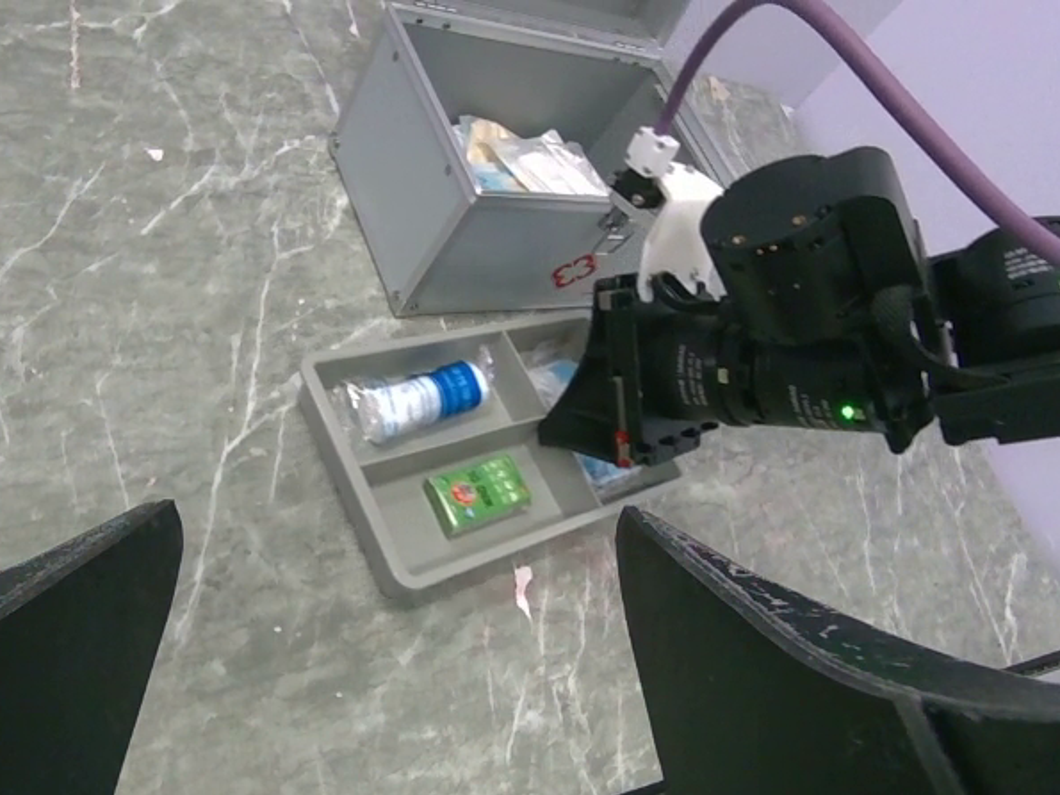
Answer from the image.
> 7 centimeters of clearance, enough for the green box?
a: Yes
b: No
a: Yes
> How far does the camera sit from the green box?
a: 144 centimeters
b: 45 centimeters
c: 81 centimeters
b: 45 centimeters
> Let me know the depth of the small white scrap at column 521, row 571.
a: 46 centimeters
b: 80 centimeters
c: 27 centimeters
d: 137 centimeters
a: 46 centimeters
